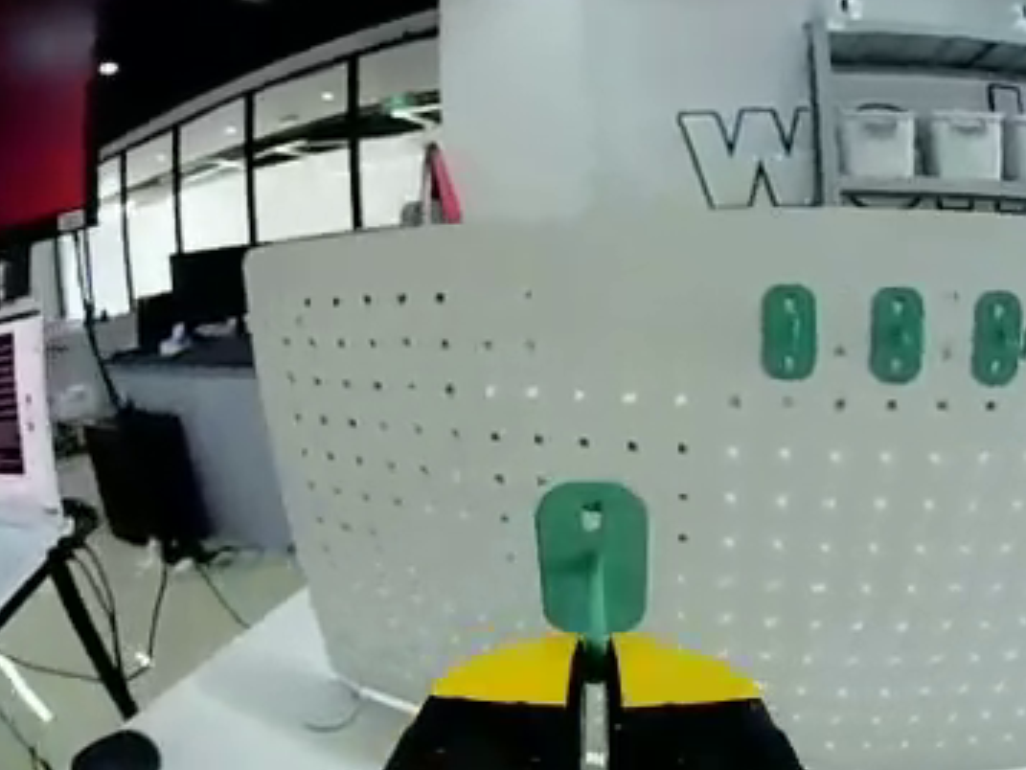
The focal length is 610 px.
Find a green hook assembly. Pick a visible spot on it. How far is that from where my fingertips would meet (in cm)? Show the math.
Where the fingertips would meet: pixel (645, 602), depth ~ 12.8 cm
Green hook assembly: pixel (587, 558), depth ~ 13.0 cm
Forward = object depth - fingertip depth = 13.0 - 12.8 = 0.2 cm
Right of the fingertips ~ -1.3 cm
Down from the fingertips ~ -1.0 cm
Straight-line distance = sqrt(forward**2 + right**2 + down**2) = sqrt(0.2**2 + (-1.3)**2 + (-1.0)**2) = 1.7 cm
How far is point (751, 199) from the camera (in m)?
2.51
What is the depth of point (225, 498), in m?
2.00
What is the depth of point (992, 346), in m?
0.24
